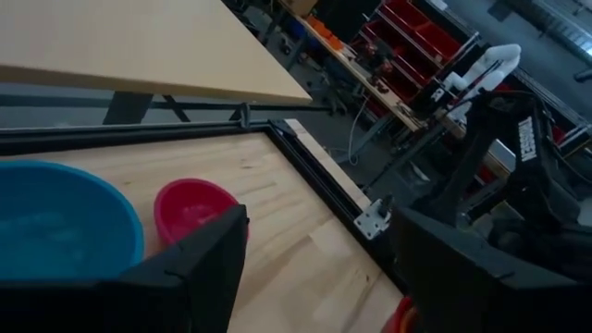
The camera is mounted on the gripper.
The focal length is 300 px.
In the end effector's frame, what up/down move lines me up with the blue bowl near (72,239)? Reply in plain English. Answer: It's 4.0 in down.
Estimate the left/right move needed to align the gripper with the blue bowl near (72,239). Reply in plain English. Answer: Looks like 8.7 in left.
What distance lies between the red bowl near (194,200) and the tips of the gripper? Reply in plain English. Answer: approx 12.1 in
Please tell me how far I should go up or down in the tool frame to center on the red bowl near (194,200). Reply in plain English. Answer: Shift 4.4 in down.
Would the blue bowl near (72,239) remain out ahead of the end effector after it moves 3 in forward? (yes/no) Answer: yes
